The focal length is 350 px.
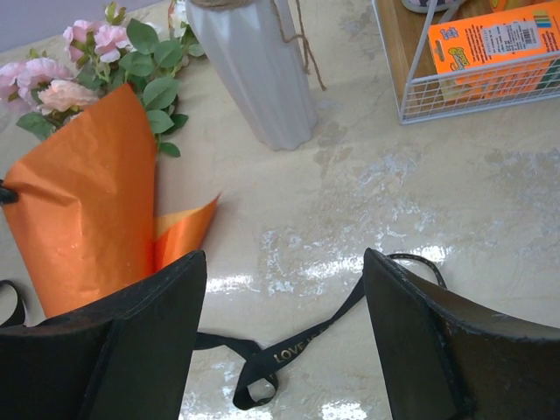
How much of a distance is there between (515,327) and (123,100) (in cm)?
42.2

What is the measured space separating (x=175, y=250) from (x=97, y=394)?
0.348 metres

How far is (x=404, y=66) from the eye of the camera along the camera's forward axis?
0.415 m

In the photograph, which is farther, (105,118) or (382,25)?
(382,25)

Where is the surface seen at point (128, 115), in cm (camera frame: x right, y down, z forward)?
(-18.1, -11.4, 39.0)

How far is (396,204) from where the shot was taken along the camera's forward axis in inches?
15.17

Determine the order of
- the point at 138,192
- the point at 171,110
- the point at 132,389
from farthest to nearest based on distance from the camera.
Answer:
the point at 171,110 > the point at 138,192 > the point at 132,389

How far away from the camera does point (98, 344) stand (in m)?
0.064

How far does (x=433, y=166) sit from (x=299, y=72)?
7.27 inches

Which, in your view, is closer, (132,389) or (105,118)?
(132,389)

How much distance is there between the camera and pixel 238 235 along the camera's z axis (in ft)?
1.366

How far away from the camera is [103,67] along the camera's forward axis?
1.567ft

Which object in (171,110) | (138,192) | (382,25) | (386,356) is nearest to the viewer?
(386,356)

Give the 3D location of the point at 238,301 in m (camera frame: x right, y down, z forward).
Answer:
(-0.056, 0.099, 0.396)

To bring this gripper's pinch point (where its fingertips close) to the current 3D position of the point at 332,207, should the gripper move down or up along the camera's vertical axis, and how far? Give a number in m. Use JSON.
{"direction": "up", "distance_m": 0.027}

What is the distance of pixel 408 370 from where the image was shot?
0.308ft

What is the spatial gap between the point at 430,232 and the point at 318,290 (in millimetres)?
137

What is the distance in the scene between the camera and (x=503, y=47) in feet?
1.120

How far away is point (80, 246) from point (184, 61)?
300mm

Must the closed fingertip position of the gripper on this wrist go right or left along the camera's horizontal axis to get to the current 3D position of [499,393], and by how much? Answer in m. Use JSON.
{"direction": "right", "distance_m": 0.037}

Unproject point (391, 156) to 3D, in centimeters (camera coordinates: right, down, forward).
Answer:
(12.2, -6.9, 40.1)

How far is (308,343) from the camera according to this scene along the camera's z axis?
358 mm

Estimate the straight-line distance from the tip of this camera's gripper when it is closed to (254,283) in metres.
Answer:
0.258

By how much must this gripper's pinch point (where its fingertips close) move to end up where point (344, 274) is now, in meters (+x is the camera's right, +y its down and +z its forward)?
(0.064, 0.047, 0.229)

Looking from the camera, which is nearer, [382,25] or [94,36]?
[382,25]

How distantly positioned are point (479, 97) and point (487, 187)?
10.0 centimetres

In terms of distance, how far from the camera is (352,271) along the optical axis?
0.377 meters
